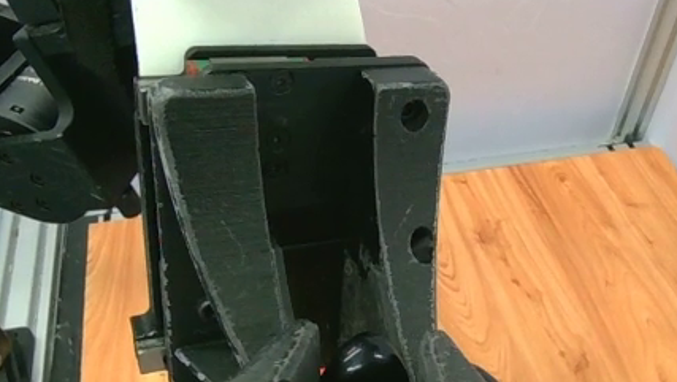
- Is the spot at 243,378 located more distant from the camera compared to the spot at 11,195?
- no
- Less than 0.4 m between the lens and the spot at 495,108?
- no
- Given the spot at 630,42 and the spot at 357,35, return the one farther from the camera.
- It would be the spot at 630,42.
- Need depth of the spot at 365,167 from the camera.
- It's about 0.173 m away.
